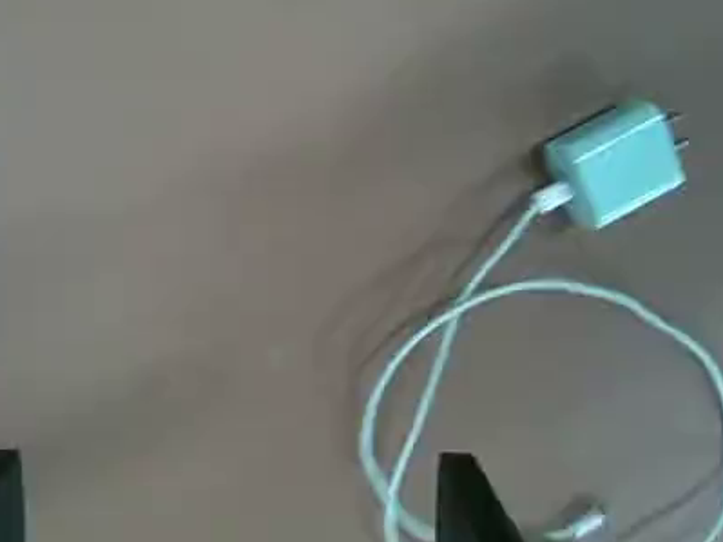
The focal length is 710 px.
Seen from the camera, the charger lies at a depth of 11.8 inches.
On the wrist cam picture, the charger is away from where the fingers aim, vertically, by 2.4 inches up.
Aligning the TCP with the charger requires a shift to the right.
